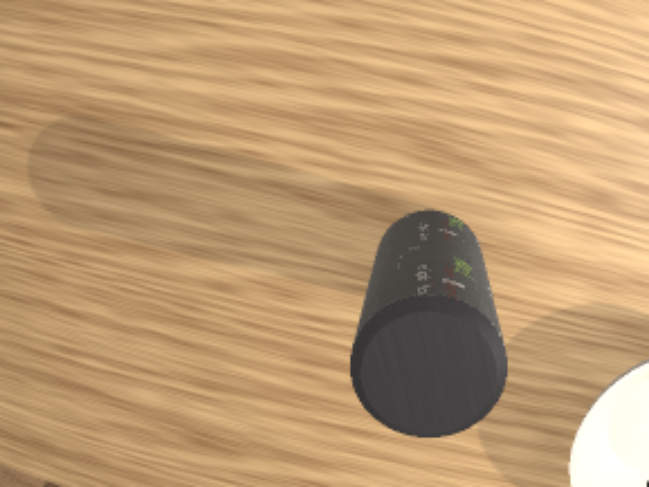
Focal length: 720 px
If I'm looking through this camera, how far away is the can at (430, 331) (inches)? A rough figure will do. 9
Which is closer to where the photo was taken from, point (385, 270) or point (288, 445)? point (385, 270)
What's the camera's distance to point (194, 203) (inches)? A rough figure will do. 15
Estimate depth: point (598, 138). (in inches) A rough figure will do. 13
what depth is point (113, 243) at
(in inches) A rough figure will do. 15
